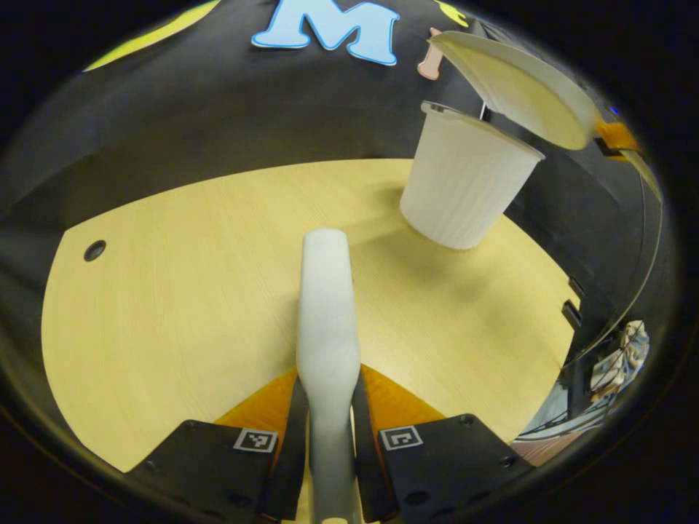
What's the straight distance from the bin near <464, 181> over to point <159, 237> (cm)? Roughly 44.7 centimeters
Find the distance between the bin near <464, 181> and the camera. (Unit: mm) Roughly 267 millimeters
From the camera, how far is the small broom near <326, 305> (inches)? Roughly 5.1 inches
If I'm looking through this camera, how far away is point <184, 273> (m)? Roughly 0.232 meters
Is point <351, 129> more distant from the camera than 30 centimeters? Yes
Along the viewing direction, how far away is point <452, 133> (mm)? Roughly 227 millimeters
